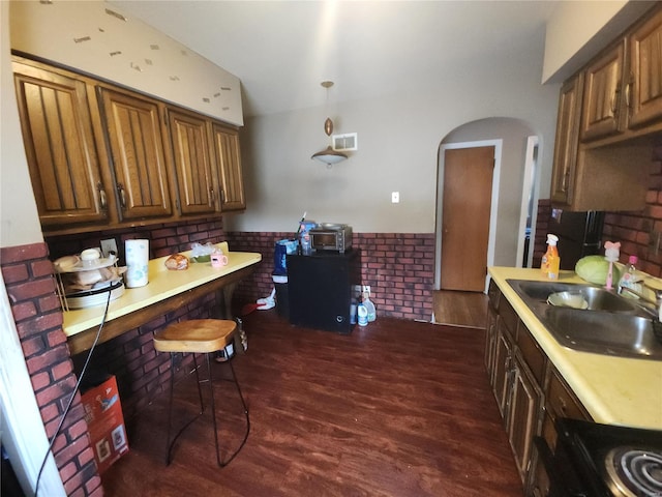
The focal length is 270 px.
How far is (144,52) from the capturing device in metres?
1.67

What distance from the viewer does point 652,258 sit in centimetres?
143

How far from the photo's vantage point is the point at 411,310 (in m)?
3.06

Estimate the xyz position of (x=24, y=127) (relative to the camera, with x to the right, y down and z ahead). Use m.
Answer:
(-1.32, -0.52, 1.16)

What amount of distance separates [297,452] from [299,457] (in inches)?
1.1

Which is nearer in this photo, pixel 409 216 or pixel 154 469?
pixel 154 469

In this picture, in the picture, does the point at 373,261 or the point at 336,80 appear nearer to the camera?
the point at 336,80

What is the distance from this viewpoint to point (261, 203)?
3.53 m

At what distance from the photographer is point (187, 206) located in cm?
201

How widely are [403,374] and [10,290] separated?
226 centimetres

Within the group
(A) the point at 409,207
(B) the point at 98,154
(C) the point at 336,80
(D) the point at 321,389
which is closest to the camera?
(B) the point at 98,154

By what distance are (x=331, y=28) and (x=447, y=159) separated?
2569mm

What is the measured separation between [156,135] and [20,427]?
1591 mm

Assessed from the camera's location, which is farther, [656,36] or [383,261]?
[383,261]

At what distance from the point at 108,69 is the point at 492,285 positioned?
269 cm

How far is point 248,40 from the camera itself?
190 centimetres

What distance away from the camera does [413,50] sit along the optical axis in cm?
203

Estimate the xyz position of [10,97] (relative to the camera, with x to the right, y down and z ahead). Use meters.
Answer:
(-1.12, -0.53, 0.95)

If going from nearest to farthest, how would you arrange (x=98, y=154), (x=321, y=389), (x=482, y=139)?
(x=98, y=154)
(x=321, y=389)
(x=482, y=139)

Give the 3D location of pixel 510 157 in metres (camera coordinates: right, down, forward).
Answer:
(2.31, -1.17, 3.49)

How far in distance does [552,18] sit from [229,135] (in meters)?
2.43

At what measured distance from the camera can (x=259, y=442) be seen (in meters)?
1.59

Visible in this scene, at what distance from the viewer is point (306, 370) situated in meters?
2.24
